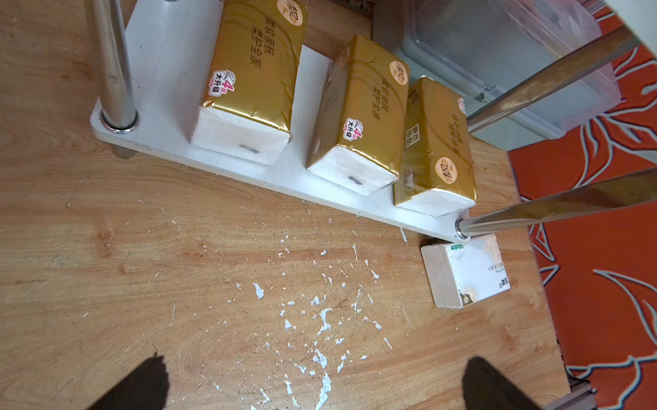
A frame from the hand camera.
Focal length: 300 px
**Question:** delta depth the surface at [426, 405] vs the surface at [175, 112]? Answer in a sentence.
**Answer:** Seen from the camera, the surface at [426, 405] lies further off than the surface at [175, 112] by about 14.8 cm.

**Question:** distance from camera to the surface at [261, 257]? Answer in a sentence.
**Answer:** Along the camera's viewing axis, the surface at [261, 257] is 36.4 cm out.

**Question:** Pick the farther one: the surface at [404, 359] or the surface at [223, 151]. Answer in a sentence.
**Answer:** Of the surface at [404, 359] and the surface at [223, 151], the one sitting further away is the surface at [404, 359].

**Question:** Tell me how far into the scene the surface at [90, 341] sits, measured from the camera. Answer in a sentence.
**Answer:** Relative to the camera, the surface at [90, 341] sits at a depth of 26.0 cm.

**Question:** What's the distance from my viewpoint to the surface at [244, 285]? Answer in a sentence.
**Answer:** The camera is separated from the surface at [244, 285] by 34.5 cm.

